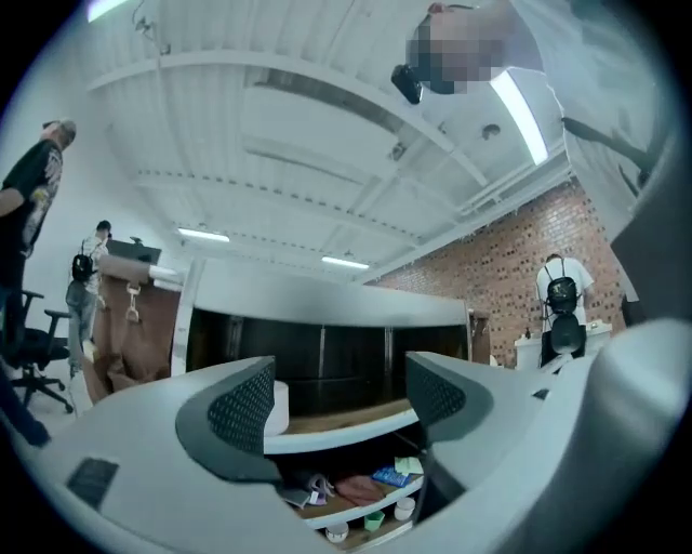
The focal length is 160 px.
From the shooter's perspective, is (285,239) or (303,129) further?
(285,239)

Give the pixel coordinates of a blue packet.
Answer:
[391,477]

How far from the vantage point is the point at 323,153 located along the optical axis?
4.717 ft

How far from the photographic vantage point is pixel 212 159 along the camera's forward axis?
163.1 cm

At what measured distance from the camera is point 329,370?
665 mm

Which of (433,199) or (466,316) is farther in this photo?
(433,199)

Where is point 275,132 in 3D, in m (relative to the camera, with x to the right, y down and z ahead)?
(-0.653, -1.350, 1.190)

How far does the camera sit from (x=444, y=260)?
9.255ft

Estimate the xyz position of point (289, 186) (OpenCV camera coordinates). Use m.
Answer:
(-0.849, -1.365, 2.285)

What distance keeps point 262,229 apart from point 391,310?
12.762ft

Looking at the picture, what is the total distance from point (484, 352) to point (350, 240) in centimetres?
353.0

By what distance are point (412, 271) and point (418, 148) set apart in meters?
2.567

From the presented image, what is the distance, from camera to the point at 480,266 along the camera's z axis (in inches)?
84.53

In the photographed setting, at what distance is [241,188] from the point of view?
2175 mm

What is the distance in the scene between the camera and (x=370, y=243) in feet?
12.980

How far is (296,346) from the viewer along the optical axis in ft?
2.118

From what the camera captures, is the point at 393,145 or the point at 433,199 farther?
the point at 433,199

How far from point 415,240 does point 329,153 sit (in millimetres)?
2785
